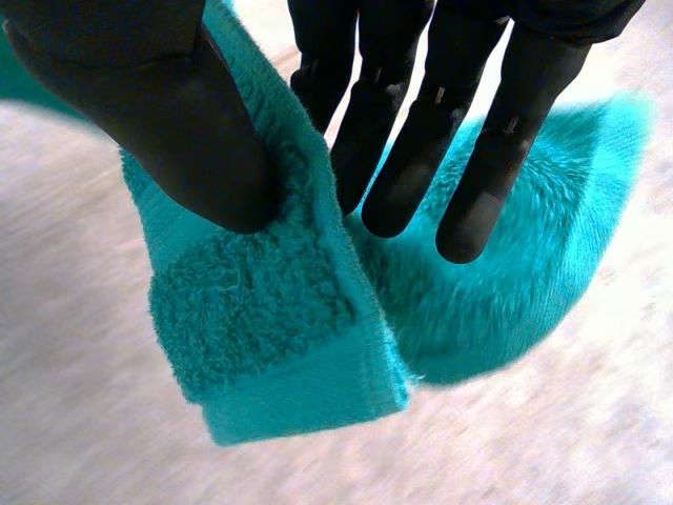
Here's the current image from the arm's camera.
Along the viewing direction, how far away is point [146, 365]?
It's 43.9 cm away.
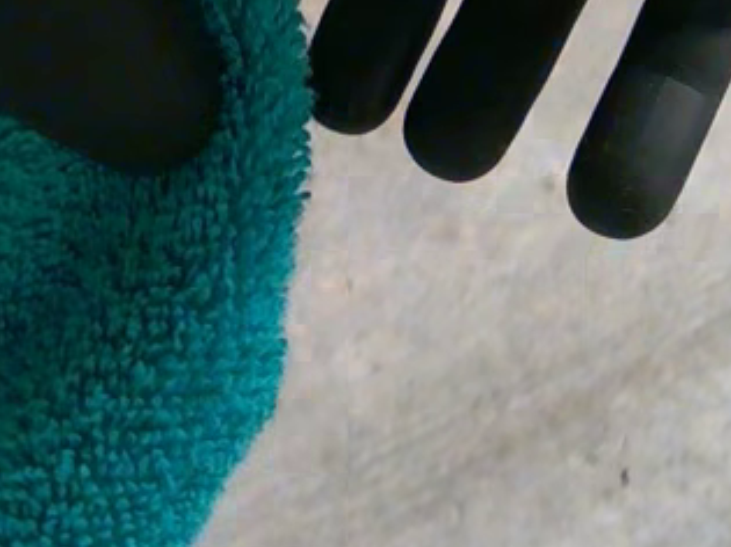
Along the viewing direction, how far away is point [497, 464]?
It's 63.4 cm away.
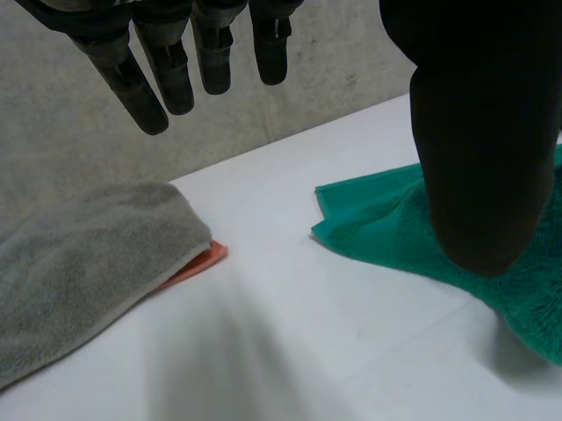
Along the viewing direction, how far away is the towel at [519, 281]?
It's 22.9 cm away.
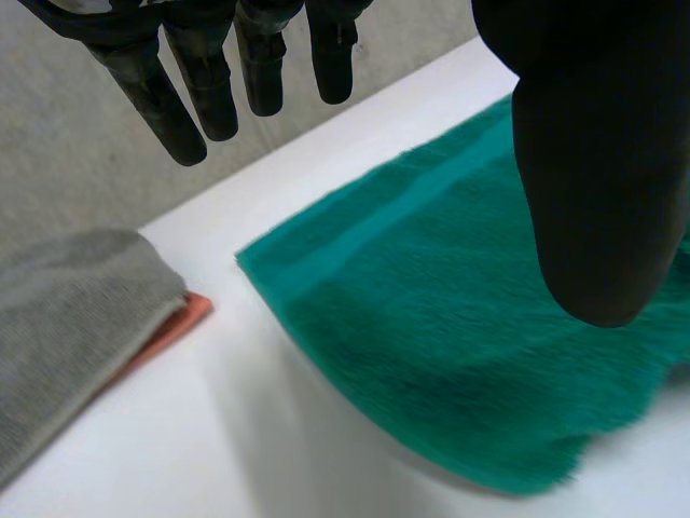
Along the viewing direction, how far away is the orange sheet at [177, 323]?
It's 31.2 cm away.
